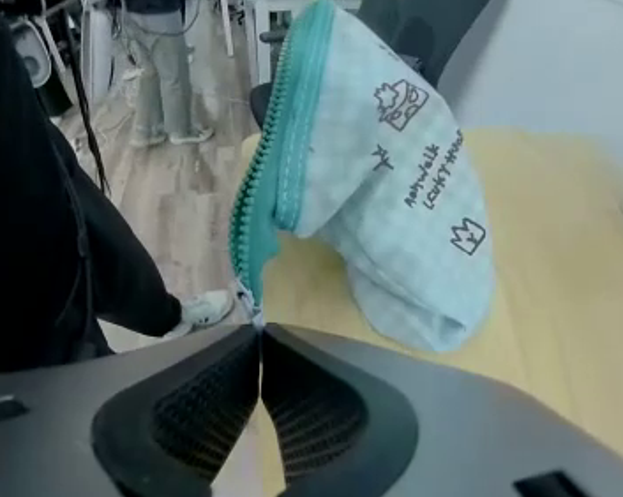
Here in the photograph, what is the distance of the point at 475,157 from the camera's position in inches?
10.42

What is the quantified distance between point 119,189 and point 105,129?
0.630 m

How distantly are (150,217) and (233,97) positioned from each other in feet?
3.206

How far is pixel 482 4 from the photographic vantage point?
482 mm

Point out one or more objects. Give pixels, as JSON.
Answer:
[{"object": "pouch", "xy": [405, 184]}, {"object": "teal zipper", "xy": [272, 141]}]

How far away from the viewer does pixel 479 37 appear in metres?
0.615

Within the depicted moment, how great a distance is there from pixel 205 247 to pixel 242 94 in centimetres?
112.4

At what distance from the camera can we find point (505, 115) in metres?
0.658

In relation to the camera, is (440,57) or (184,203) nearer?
(440,57)

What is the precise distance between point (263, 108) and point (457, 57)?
0.704 m

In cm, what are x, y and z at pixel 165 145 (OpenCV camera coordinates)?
(-78.7, -54.3, 121.7)

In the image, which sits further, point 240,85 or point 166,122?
point 240,85

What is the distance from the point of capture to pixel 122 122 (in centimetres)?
128.7

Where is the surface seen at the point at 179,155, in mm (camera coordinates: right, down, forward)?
(-672, -461, 1186)

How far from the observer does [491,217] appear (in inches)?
8.81

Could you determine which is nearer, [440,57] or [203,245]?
[440,57]

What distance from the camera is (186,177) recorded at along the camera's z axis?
3.700 ft

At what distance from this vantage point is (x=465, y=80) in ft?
2.435
